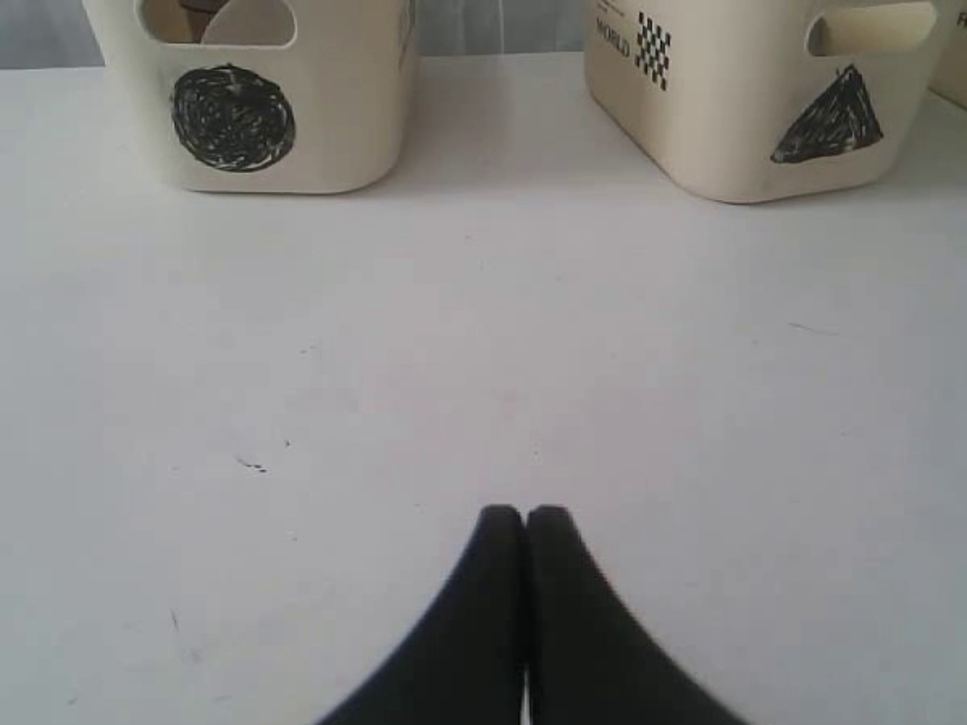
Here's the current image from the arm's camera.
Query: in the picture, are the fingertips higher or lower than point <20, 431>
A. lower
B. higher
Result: A.
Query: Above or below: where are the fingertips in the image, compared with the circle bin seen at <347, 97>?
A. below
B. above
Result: A.
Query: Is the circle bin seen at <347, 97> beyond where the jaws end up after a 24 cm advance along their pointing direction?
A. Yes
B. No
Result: A.
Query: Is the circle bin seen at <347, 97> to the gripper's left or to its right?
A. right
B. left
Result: B.
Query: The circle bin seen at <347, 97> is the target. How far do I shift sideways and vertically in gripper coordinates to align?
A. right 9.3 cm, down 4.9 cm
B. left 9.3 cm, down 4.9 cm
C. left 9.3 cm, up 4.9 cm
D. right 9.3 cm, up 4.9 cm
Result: C.
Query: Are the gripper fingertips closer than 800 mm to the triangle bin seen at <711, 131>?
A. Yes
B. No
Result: A.
